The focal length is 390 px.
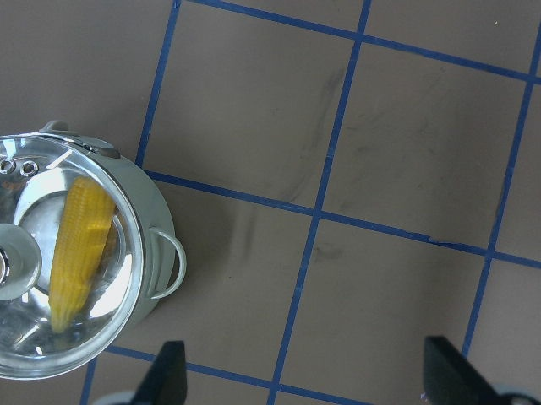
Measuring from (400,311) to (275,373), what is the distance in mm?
186

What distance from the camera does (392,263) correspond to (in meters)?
0.52

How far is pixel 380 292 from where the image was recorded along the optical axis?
0.52 meters

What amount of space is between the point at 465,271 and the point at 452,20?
332 mm

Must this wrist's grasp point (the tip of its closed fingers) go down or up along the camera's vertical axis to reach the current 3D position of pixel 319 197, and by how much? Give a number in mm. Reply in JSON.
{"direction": "up", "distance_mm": 63}

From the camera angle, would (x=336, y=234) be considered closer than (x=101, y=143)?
No

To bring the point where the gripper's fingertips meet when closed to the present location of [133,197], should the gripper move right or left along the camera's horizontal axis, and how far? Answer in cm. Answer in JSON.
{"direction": "left", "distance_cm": 15.4}

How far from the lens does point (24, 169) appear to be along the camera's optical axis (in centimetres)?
40.4

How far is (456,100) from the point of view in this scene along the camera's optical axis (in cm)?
51.5

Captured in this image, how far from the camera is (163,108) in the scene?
0.51 meters

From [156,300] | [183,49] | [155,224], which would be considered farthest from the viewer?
[183,49]

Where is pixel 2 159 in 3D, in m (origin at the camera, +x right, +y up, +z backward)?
(-0.274, 0.040, -0.390)

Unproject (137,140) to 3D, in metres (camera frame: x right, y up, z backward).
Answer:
(-0.181, 0.078, -0.512)

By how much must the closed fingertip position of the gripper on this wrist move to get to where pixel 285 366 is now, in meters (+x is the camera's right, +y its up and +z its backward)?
(0.002, -0.163, -0.363)

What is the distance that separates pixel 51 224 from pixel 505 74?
597 millimetres

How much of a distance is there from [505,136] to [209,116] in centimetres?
39.3

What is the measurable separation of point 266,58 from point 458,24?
0.26m

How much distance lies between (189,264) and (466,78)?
440 mm

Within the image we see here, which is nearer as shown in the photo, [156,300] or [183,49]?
[156,300]

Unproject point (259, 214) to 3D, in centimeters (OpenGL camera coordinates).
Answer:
(-2.2, -2.0, -51.6)

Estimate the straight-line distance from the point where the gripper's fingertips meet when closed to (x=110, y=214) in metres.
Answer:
0.34

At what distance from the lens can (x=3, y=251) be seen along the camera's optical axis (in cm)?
33.0

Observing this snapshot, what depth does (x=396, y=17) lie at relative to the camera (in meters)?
0.51

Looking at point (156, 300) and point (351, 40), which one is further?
point (351, 40)

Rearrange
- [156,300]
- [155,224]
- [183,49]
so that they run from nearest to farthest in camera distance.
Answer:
[155,224] < [156,300] < [183,49]

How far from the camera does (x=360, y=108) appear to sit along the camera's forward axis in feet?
1.69

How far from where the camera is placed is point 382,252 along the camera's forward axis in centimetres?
51.9
